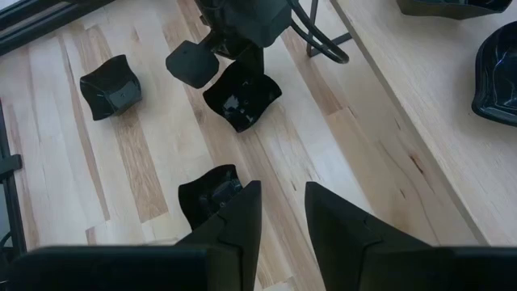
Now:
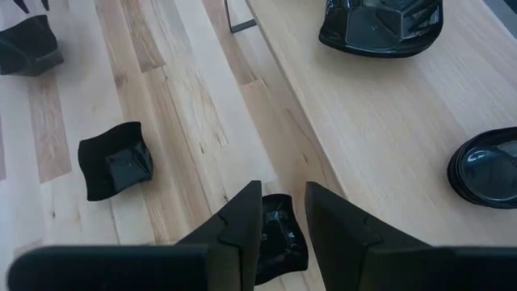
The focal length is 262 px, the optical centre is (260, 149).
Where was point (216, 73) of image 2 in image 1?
[299, 103]
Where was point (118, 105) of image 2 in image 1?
[202, 141]
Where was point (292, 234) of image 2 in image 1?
hidden
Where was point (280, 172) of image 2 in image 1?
[377, 209]
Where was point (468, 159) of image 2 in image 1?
out of view
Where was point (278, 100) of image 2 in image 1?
[367, 131]
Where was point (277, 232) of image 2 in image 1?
hidden
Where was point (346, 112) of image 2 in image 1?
[500, 186]
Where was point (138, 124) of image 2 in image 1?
[232, 166]
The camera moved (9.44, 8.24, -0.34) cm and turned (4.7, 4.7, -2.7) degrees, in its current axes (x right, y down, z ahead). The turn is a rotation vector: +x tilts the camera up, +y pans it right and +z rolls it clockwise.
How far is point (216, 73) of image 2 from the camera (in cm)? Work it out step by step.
Same point in image 1: (299, 103)
Lens distortion: small
Corrected for the turn = (299, 103) rotated by (-4.7, -4.7, 2.7) degrees = (279, 127)
Shift in x = 279 - 216 = 63 px
Pixels from centre = 279 - 260 = 19 px
Depth = (focal length * move right - pixels from centre * move ahead) / shift = (262 * 9.44 - 19 * (-0.34)) / 63 = (2473.28 - (-6.46)) / 63 = 2479.74 / 63 = 39.4 cm
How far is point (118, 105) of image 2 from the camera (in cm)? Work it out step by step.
Same point in image 1: (202, 141)
Lens distortion: small
Corrected for the turn = (202, 141) rotated by (-4.7, -4.7, 2.7) degrees = (179, 159)
Shift in x = 179 - 118 = 61 px
Pixels from centre = 179 - 260 = -81 px
Depth = (focal length * move right - pixels from centre * move ahead) / shift = (262 * 9.44 - (-81) * (-0.34)) / 61 = (2473.28 - 27.54) / 61 = 2445.74 / 61 = 40.1 cm
